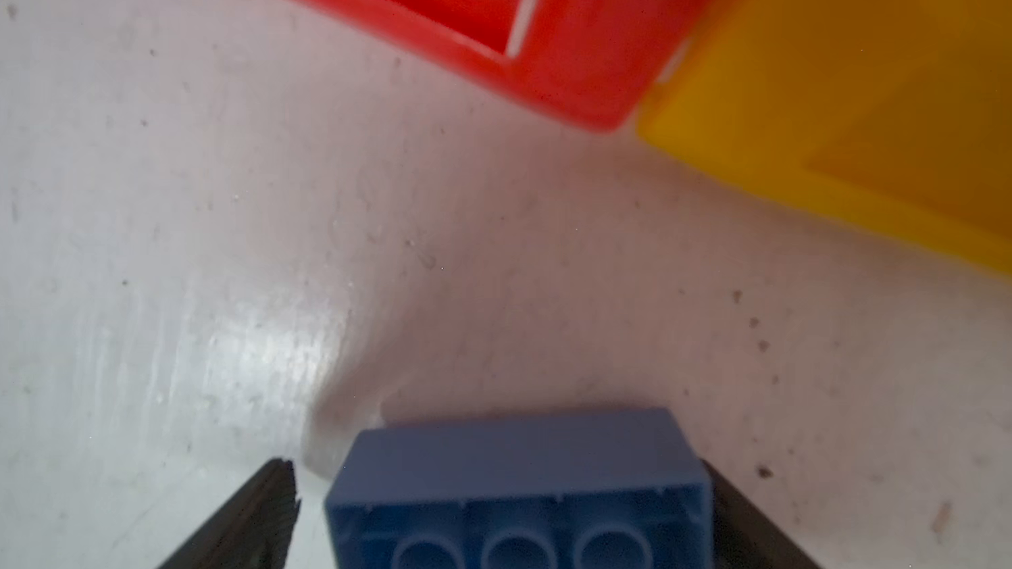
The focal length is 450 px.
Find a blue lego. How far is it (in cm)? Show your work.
Pixel: (529, 524)
Edges: (331, 534), (711, 520)
Span in pixels = sqrt((711 - 331)^2 + (534 - 520)^2) = 380 px
Physical span ≈ 6.4 cm
Depth = focal length * physical span / span in pixels = 450 * 6.4 / 380 = 7.6 cm
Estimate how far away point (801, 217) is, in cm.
8.6
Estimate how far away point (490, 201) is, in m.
0.089
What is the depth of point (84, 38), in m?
0.088
